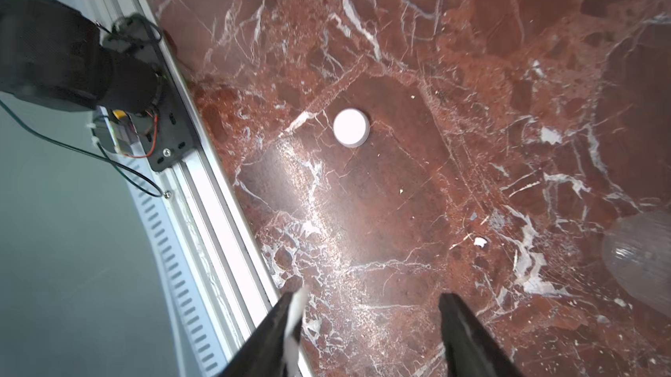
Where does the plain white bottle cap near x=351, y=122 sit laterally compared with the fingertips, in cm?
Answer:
Relative to the jaws, the side-to-side position of the plain white bottle cap near x=351, y=122 is 2.1 cm to the left.
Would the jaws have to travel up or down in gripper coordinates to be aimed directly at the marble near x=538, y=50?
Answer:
For pointing at the marble near x=538, y=50, the required vertical shift in the end effector's frame is up.
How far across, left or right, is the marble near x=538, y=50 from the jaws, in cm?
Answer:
I need to move sideways to line up with the marble near x=538, y=50, and the move is 17.3 cm to the right.
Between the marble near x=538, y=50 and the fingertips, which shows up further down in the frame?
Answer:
In the frame, the fingertips appear further down.
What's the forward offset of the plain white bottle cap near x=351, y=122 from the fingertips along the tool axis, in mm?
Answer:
The axial distance from the jaws to the plain white bottle cap near x=351, y=122 is 215 mm.
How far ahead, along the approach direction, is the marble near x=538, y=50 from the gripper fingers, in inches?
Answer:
Projected onto the approach axis, the distance from the fingertips to the marble near x=538, y=50 comes to 8.9 in.
